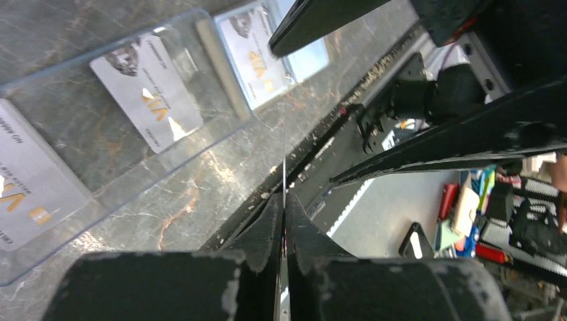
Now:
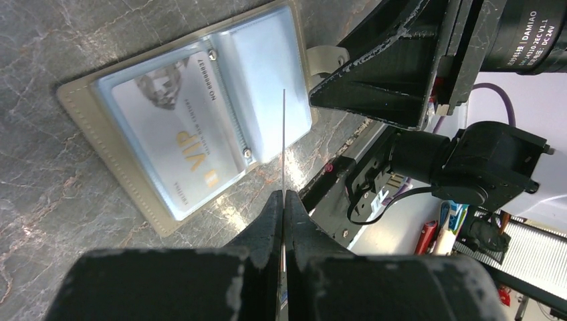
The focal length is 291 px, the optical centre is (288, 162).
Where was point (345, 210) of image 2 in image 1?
[360, 146]
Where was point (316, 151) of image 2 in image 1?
[329, 90]
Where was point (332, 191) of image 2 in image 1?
[347, 127]
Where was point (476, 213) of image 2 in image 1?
[529, 214]
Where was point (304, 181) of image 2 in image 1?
[323, 112]
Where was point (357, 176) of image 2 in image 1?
[365, 116]
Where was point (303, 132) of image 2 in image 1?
[318, 72]
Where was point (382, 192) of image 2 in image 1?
[391, 136]
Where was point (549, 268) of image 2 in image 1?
out of view
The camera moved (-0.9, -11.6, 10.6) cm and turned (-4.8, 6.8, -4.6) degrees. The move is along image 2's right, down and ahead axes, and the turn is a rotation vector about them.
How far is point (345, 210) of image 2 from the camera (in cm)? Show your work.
Match in image 1: (360, 146)
Lens distortion: small
Without the rotation = (360, 146) rotated by (4.8, -6.8, 4.6) degrees = (327, 126)
Disparity in y = 126 − 210 = -84 px
Pixels from centre = 126 − 162 = -36 px
Depth = (focal length × move down − pixels from centre × move ahead) ÷ disparity = (291 × (-11.6) − (-36) × 10.6) ÷ (-84) = (-3375.6 − (-381.6)) ÷ (-84) = -2994 ÷ (-84) = 35.6 cm
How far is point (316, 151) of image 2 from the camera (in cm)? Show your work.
Match in image 1: (329, 90)
Lens distortion: small
Without the rotation = (329, 90) rotated by (4.8, -6.8, 4.6) degrees = (301, 67)
Disparity in y = 67 − 151 = -84 px
Pixels from centre = 67 − 162 = -95 px
Depth = (focal length × move down − pixels from centre × move ahead) ÷ disparity = (291 × (-11.6) − (-95) × 10.6) ÷ (-84) = (-3375.6 − (-1007)) ÷ (-84) = -2368.6 ÷ (-84) = 28.2 cm
